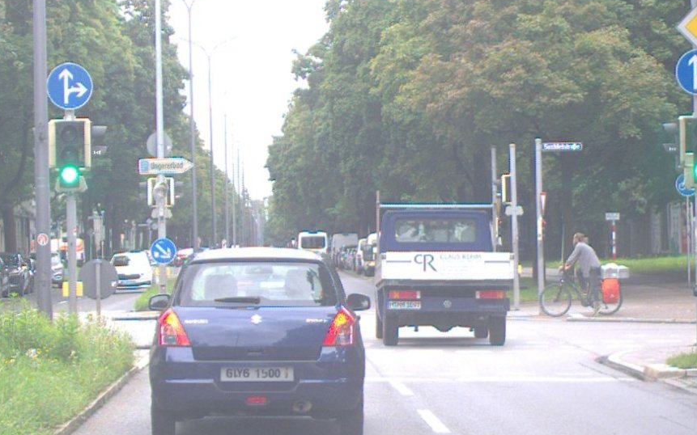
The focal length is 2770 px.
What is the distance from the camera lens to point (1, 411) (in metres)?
18.3

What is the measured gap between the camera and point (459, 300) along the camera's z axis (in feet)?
136

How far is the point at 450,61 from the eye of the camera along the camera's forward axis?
70537 mm

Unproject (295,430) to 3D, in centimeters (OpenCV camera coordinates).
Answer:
(-43, 172, 2251)

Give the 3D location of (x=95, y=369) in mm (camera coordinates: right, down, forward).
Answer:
(-2304, 1380, 25237)

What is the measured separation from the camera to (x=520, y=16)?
70047mm

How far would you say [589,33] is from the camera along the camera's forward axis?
6977 centimetres

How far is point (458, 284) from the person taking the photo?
4159 cm

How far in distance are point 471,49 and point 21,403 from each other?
173ft

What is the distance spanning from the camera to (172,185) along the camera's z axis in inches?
2522

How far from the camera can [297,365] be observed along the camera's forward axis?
810 inches

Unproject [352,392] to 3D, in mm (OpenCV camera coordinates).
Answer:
(28, 1301, 20709)

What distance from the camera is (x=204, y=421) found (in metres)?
20.9
